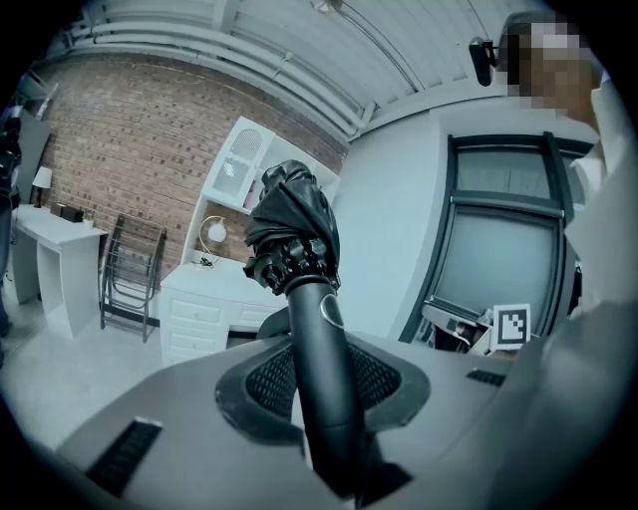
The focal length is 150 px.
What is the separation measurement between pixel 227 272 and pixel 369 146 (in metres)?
1.924

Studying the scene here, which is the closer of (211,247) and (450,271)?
(450,271)

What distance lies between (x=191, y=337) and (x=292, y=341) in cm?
100.7

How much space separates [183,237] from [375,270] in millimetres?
1592

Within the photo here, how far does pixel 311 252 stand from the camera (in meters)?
0.110

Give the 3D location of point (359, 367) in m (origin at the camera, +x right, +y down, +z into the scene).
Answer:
(0.025, 0.071, 0.082)

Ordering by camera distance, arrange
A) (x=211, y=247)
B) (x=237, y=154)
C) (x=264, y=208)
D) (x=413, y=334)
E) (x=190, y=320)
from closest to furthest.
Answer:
(x=264, y=208), (x=190, y=320), (x=237, y=154), (x=413, y=334), (x=211, y=247)

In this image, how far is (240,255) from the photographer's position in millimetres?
1345

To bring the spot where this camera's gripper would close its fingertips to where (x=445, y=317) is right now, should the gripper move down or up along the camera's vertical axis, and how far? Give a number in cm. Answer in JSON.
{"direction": "down", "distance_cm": 4.9}

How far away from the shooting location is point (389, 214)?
1053mm

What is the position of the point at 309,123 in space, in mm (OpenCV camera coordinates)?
(-124, -1542, 1396)

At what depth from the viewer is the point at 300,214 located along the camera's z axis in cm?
11.2

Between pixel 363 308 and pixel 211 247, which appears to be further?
pixel 211 247

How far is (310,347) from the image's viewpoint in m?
0.086

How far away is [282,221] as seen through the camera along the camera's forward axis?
0.368 feet

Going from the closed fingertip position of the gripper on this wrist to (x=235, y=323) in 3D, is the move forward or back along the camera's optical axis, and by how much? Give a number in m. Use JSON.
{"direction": "forward", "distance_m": 0.673}

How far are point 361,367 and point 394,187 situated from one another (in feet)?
4.239

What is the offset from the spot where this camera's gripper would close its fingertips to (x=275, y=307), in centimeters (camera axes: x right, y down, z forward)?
(-29.1, 27.0, 79.8)

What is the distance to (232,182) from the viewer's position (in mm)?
915

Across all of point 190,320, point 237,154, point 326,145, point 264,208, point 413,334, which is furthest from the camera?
point 326,145

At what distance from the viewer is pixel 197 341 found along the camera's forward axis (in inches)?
26.56

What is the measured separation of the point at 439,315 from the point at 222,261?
145.7cm

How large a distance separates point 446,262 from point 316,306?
124.2 cm

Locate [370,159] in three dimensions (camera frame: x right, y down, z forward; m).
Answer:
(0.522, -1.011, 1.371)

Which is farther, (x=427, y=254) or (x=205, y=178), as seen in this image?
(x=205, y=178)

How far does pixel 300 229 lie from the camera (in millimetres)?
112

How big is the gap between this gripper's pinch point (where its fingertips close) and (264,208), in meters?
0.107
